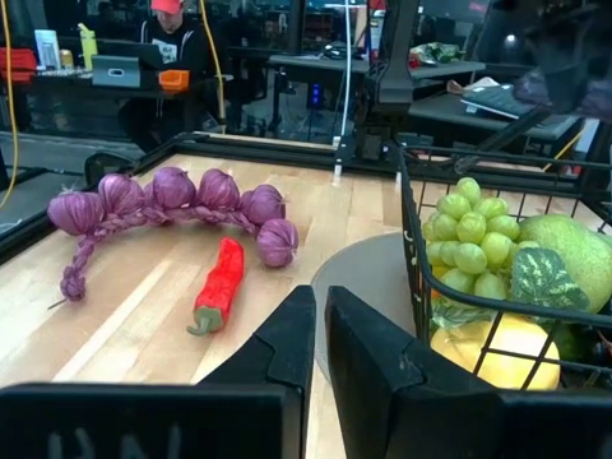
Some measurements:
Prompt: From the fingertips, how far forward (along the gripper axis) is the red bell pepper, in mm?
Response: 226 mm

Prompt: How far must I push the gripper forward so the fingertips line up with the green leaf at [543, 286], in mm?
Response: 132 mm

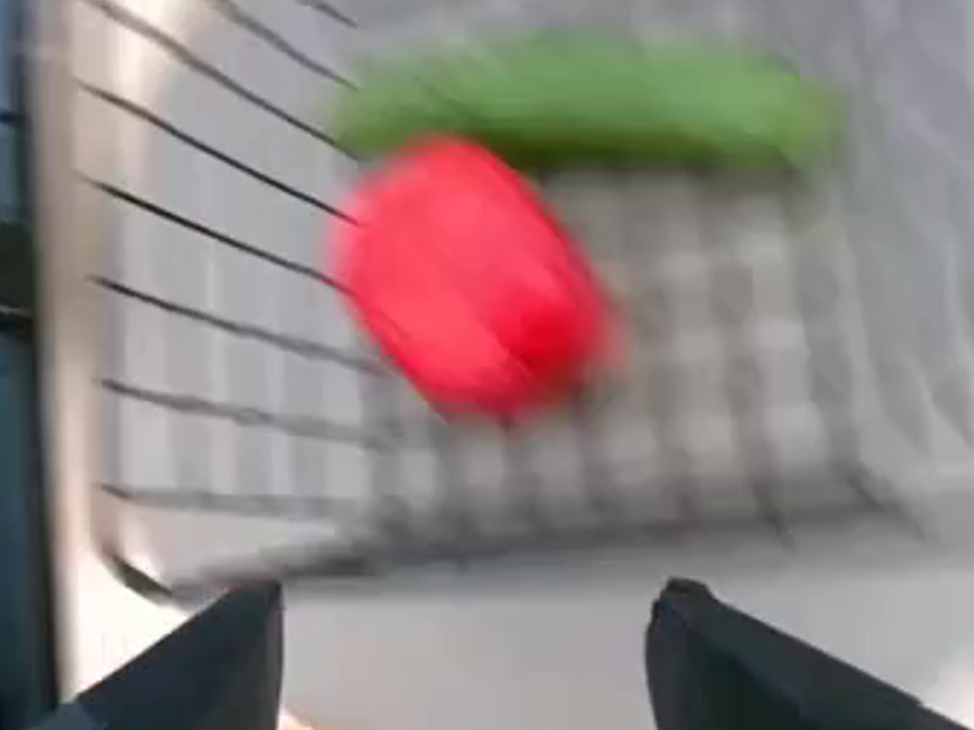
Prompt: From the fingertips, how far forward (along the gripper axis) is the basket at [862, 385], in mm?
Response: 187 mm

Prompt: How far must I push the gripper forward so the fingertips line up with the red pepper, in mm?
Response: 176 mm

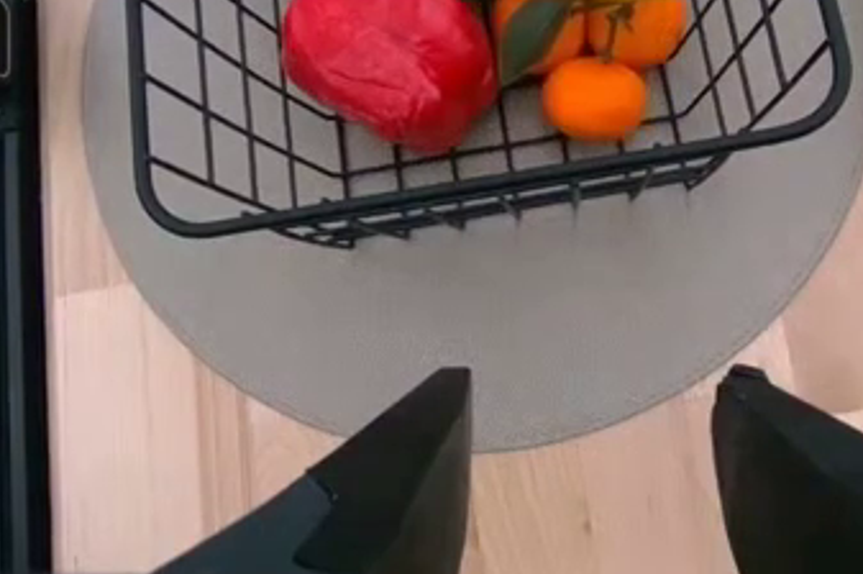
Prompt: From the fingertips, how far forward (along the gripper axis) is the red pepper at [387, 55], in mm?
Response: 228 mm

